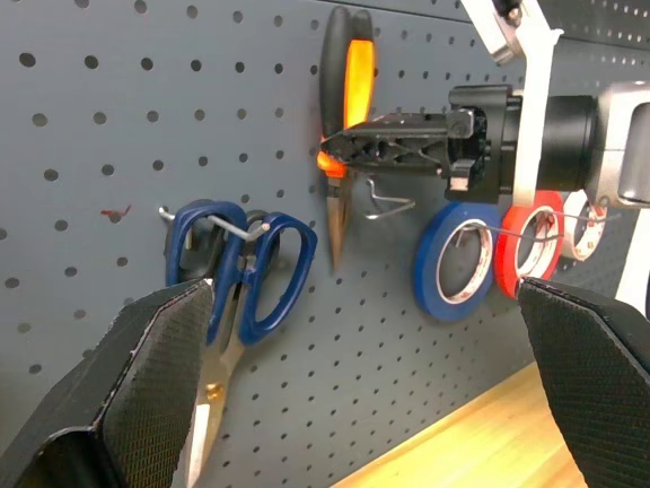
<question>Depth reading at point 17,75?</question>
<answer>Roughly 18.7 centimeters from the viewpoint.</answer>
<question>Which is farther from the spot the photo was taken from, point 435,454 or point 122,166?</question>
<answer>I think point 435,454.</answer>
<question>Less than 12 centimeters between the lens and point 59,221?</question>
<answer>no</answer>
